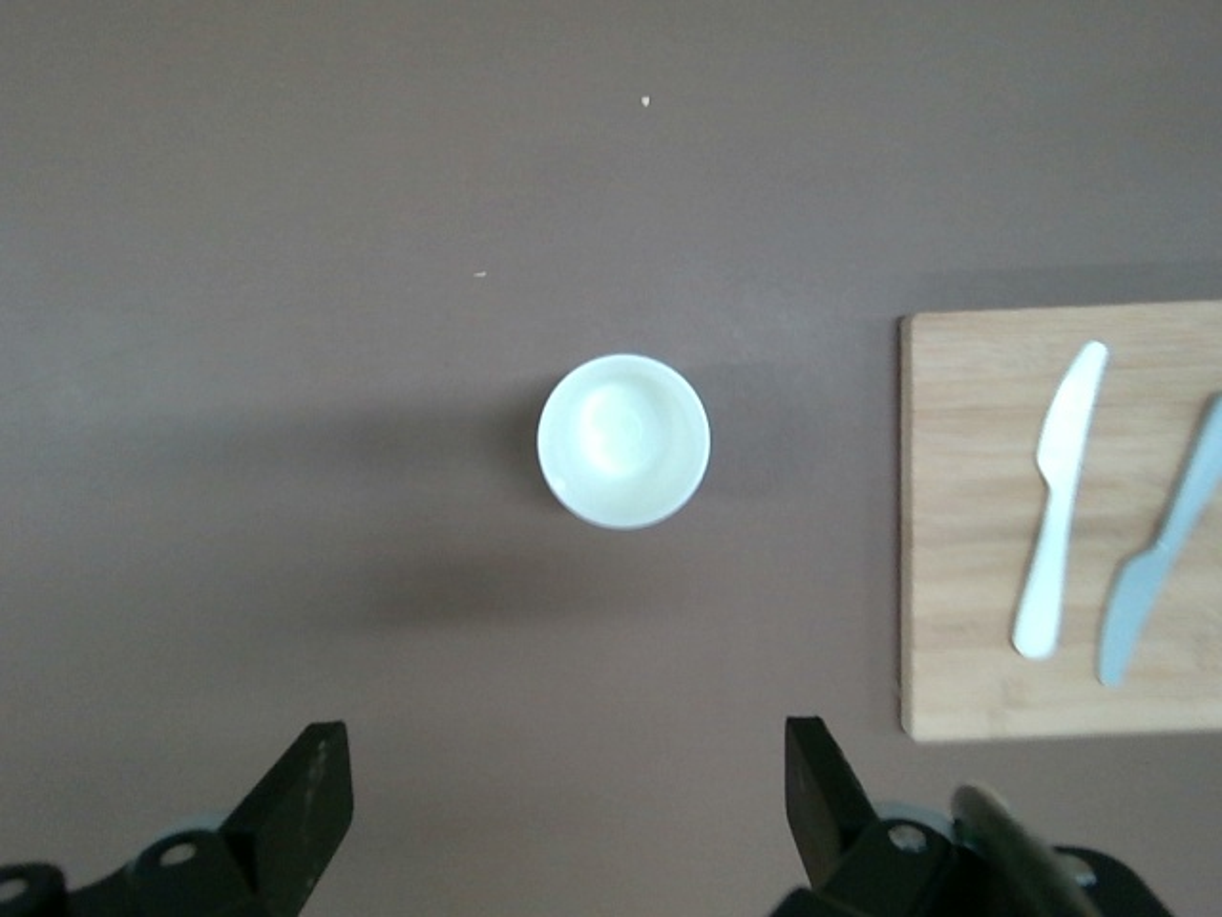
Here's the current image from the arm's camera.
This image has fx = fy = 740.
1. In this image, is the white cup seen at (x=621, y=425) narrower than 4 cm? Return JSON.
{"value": false}
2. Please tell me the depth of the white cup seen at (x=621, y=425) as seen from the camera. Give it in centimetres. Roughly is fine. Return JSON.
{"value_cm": 39}
